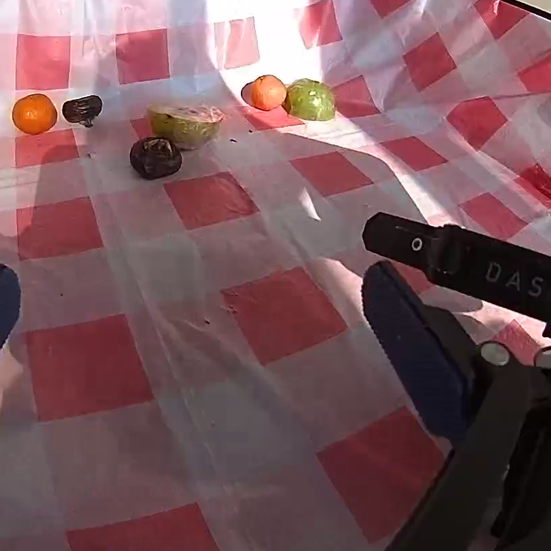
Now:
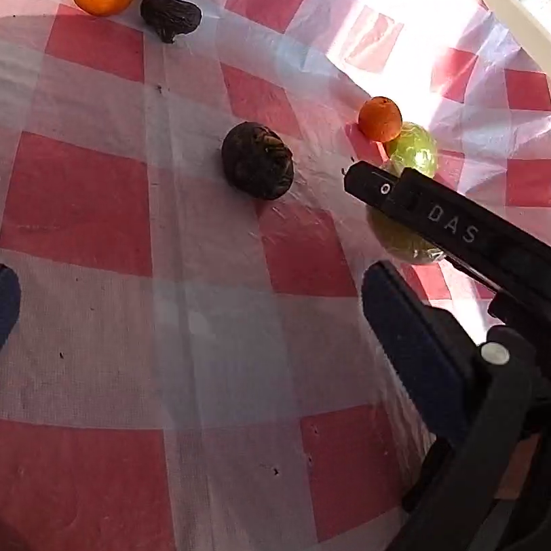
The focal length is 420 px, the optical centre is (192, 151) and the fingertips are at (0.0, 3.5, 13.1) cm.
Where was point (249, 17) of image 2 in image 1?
[139, 80]
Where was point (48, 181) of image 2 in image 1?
[36, 225]
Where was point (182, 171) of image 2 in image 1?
[113, 190]
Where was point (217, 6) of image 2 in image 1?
[114, 86]
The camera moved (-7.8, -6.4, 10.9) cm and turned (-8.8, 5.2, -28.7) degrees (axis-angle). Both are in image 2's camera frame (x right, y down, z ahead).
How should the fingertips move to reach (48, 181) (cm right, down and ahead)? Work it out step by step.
Match in image 1: (36, 225)
Lens distortion: small
Without the rotation = (36, 225) rotated by (8.8, -5.2, 28.7) degrees = (-9, 67)
Shift in y = 67 - 181 = -114 px
Pixels from centre = 67 - 151 = -84 px
Depth = (focal length × move down - pixels from centre × move ahead) / shift = (420 × (-6.4) - (-84) × 10.9) / (-114) = (-2688 - (-915.6)) / (-114) = -1772.4 / (-114) = 15.5 cm
Right of the camera ≈ -5.6 cm
Down from the camera ≈ 1.2 cm
From the fingertips = (right, down, depth) - fingertips = (-5.6, 1.2, 15.5) - (0.0, 3.5, 13.1) = (-5.6, -2.3, 2.4) cm
Would the fingertips close on that exact spot? no
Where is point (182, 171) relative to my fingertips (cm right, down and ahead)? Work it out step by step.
Match in image 1: (113, 190)
Lens distortion: small
Without the rotation = (113, 190) rotated by (8.8, -5.2, 28.7) degrees = (80, 75)
Shift in x = 80 - 182 = -102 px
Pixels from centre = 80 - 192 = -112 px
Depth = (focal length × move right - pixels from centre × move ahead) / shift = (420 × (-7.8) - (-112) × 10.9) / (-102) = (-3276 - (-1220.8)) / (-102) = -2055.2 / (-102) = 20.1 cm
Right of the camera = (x - centre x) × depth / focal length = (182 - 192) × 20.1 / 420 = -0.5 cm
Down from the camera = (y - centre y) × depth / focal length = (171 - 151) × 20.1 / 420 = 1.0 cm
From the fingertips = (right, down, depth) - fingertips = (-0.5, 1.0, 20.1) - (0.0, 3.5, 13.1) = (-0.5, -2.5, 7.0) cm
Would the fingertips close on that exact spot? no
